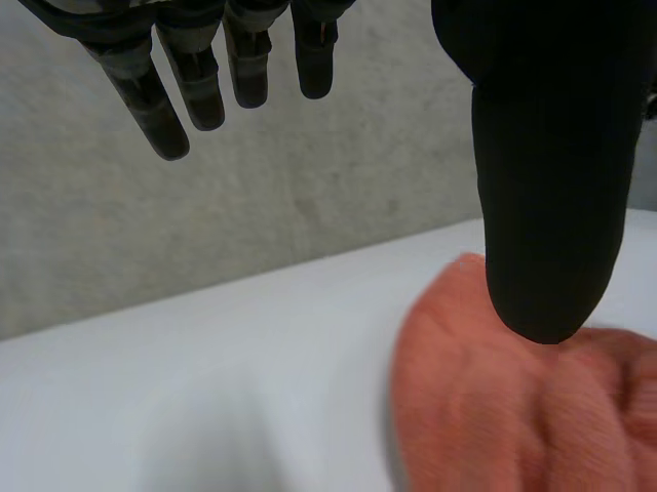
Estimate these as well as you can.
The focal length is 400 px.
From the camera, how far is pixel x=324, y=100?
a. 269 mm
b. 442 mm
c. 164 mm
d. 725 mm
d

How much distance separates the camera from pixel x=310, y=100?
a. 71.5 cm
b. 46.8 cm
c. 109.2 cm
a

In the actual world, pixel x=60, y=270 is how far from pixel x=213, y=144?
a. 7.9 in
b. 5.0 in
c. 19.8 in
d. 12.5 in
d

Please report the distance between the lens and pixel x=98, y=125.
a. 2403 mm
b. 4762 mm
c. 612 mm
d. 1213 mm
c

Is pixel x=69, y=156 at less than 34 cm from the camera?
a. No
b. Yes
a

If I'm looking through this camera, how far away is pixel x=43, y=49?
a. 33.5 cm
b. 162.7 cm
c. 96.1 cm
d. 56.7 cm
d

